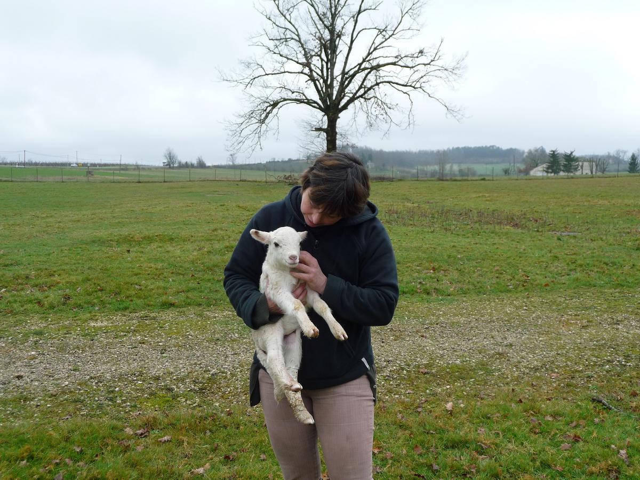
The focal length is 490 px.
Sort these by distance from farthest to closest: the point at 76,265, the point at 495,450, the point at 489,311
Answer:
1. the point at 76,265
2. the point at 489,311
3. the point at 495,450

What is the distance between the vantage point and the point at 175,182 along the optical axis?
48.0 metres

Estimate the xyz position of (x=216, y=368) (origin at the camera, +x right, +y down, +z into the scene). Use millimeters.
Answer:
(-1686, 2104, 7938)

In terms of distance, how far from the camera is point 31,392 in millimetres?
6773

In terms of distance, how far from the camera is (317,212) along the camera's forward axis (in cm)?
294

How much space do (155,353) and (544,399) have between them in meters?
6.25

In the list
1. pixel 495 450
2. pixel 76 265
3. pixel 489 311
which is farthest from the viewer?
pixel 76 265

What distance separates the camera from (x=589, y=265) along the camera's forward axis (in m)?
15.0

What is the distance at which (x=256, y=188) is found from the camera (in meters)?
42.2

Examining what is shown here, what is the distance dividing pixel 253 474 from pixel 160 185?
4306 centimetres

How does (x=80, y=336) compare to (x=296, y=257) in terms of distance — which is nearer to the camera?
(x=296, y=257)

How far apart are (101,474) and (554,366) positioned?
6974 mm

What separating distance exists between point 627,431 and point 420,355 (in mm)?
3488

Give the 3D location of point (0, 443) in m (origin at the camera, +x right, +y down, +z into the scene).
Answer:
(-3.36, 2.14, 5.12)

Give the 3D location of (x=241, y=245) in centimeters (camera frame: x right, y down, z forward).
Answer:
(-54, 4, 335)

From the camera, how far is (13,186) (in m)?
37.9

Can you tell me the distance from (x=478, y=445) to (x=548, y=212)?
950 inches

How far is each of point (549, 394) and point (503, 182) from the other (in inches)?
1792

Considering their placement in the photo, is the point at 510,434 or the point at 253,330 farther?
the point at 510,434

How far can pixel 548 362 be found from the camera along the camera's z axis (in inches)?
328

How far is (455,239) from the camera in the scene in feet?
62.0

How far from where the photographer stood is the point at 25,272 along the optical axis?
1273 cm

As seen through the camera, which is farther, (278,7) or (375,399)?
(278,7)
